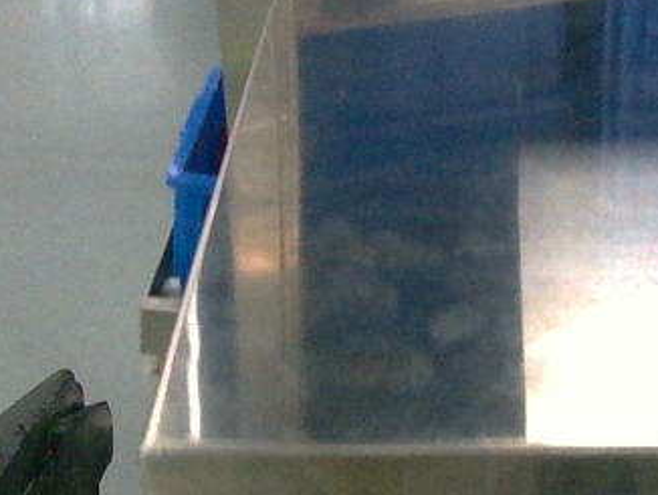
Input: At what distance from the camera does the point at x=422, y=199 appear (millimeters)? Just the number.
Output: 310
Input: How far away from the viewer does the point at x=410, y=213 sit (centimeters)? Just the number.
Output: 30.1
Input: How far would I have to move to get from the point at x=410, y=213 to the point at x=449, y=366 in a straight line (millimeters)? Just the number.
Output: 87
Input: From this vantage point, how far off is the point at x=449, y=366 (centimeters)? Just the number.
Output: 22.6
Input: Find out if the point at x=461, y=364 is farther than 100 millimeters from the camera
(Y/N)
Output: Y
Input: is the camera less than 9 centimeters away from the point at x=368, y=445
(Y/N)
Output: N
